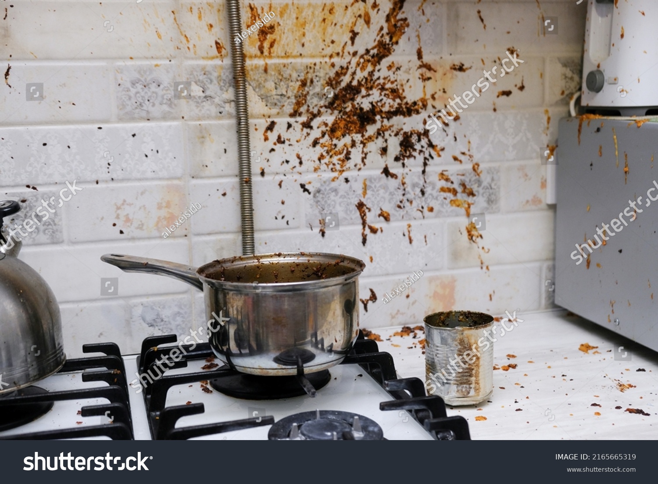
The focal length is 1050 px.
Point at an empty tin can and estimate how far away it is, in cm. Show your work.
Pixel: (459, 356)
Edge pixels: (456, 311), (463, 404)
Size in the image = √((463 - 456)² + (404 - 311)²) = 93 px
Real size ≈ 10.0 cm
Depth = focal length × real size / size in the image = 1050 × 10.0 / 93 = 112.9 cm
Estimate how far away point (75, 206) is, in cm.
127.5
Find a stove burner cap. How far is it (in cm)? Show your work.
Pixel: (266, 385)
Edge pixels: (212, 386), (328, 381)
Size in the image = √((328 - 212)² + (386 - 381)²) = 116 px
Real size ≈ 12.6 cm
Depth = focal length × real size / size in the image = 1050 × 12.6 / 116 = 114.1 cm
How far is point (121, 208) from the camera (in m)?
1.292
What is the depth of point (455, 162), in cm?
140.1
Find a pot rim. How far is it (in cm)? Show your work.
Pixel: (279, 258)
Edge pixels: (197, 275), (364, 267)
Size in the image = √((364 - 197)² + (275 - 267)²) = 167 px
Real size ≈ 18.1 cm
Depth = focal length × real size / size in the image = 1050 × 18.1 / 167 = 113.8 cm
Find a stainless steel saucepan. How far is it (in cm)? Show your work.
Pixel: (272, 307)
Edge pixels: (101, 258), (357, 325)
Size in the image = √((357 - 101)² + (325 - 258)²) = 265 px
Real size ≈ 27.3 cm
Depth = focal length × real size / size in the image = 1050 × 27.3 / 265 = 108.2 cm
